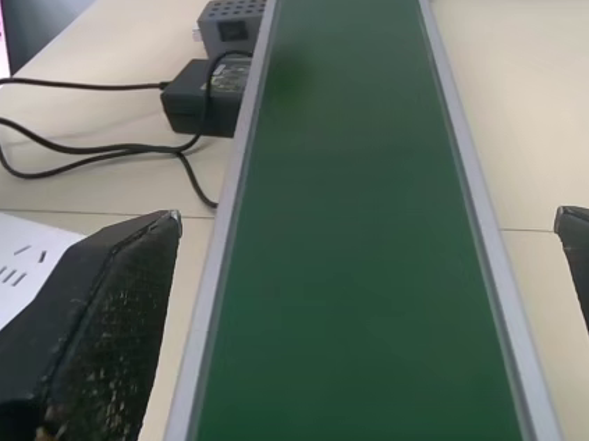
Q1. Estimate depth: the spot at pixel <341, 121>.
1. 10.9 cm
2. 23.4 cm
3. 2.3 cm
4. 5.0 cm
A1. 2. 23.4 cm

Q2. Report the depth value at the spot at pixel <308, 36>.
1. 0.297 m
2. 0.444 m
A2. 1. 0.297 m

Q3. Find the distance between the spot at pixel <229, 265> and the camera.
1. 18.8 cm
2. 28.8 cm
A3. 1. 18.8 cm

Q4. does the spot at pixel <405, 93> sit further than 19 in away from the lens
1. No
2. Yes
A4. 1. No

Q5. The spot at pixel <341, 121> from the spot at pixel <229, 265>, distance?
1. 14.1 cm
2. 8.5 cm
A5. 2. 8.5 cm

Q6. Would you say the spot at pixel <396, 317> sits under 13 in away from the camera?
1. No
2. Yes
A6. 2. Yes

